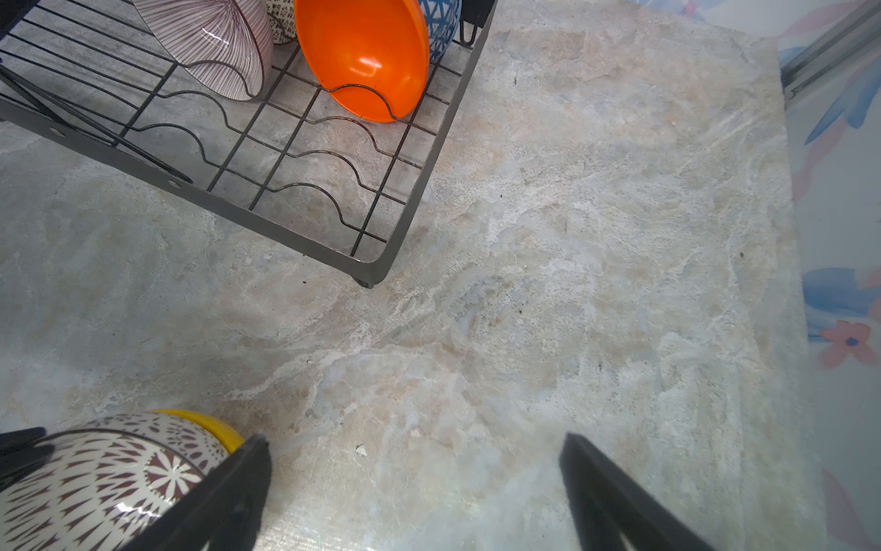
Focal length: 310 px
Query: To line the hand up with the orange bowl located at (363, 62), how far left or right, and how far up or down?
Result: That's 1.7 inches left and 4.8 inches up.
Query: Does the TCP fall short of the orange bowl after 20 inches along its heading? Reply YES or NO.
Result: NO.
